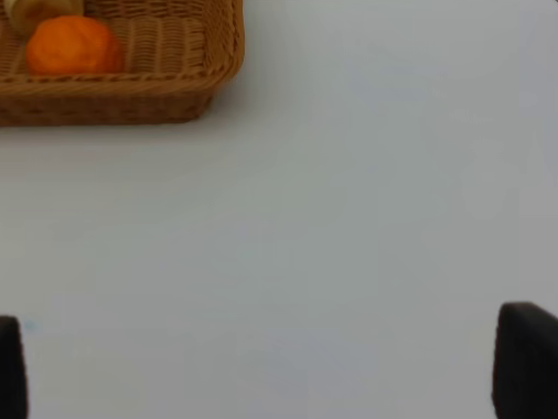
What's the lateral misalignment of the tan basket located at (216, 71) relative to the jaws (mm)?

Left: 17 millimetres.

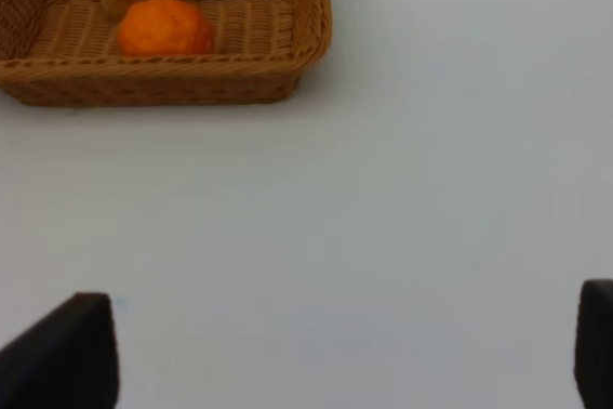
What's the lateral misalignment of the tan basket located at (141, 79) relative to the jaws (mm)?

Left: 141 millimetres.

